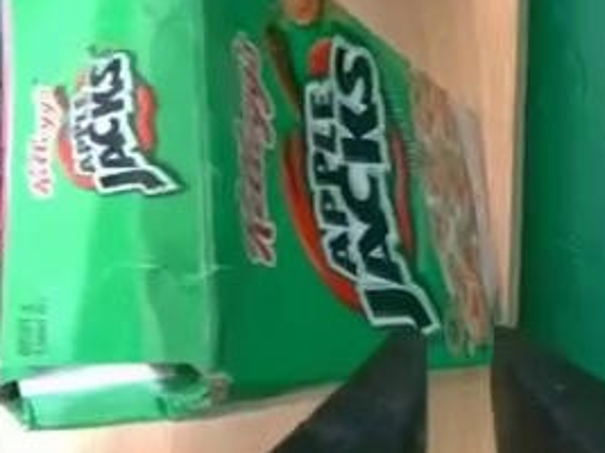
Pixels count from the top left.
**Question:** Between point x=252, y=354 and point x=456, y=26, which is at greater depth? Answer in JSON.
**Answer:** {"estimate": "point x=456, y=26"}

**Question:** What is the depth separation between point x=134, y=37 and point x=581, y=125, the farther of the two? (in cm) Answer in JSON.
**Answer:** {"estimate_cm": 13.1}

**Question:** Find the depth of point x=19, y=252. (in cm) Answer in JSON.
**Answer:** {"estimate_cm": 10.4}

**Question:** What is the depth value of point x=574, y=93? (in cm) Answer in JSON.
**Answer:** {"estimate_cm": 23.5}

